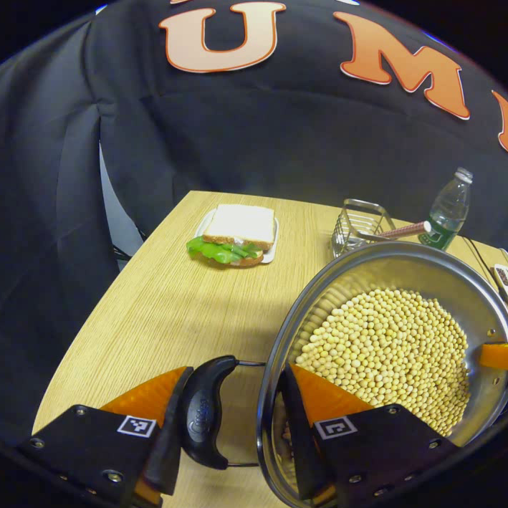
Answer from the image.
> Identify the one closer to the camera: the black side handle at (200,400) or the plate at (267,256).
black side handle
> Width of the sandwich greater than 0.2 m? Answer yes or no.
no
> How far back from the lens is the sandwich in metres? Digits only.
0.290
